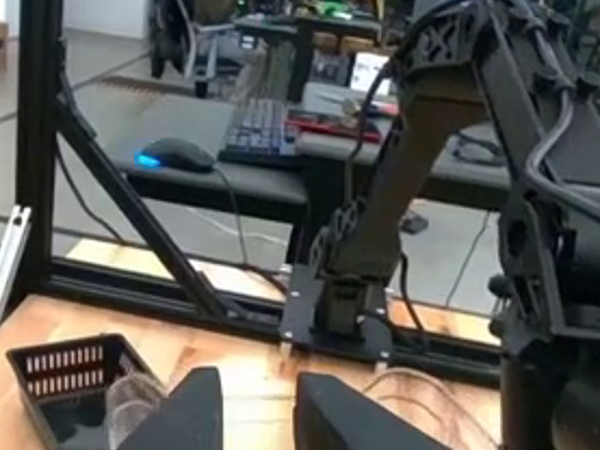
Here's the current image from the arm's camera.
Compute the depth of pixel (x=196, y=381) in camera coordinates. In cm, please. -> 9.5 cm
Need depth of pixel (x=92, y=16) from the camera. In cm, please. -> 560.1 cm
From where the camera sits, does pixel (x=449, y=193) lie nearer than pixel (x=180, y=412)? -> No
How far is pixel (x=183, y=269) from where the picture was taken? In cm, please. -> 79.7 cm
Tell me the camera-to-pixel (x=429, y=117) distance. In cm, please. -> 56.4 cm
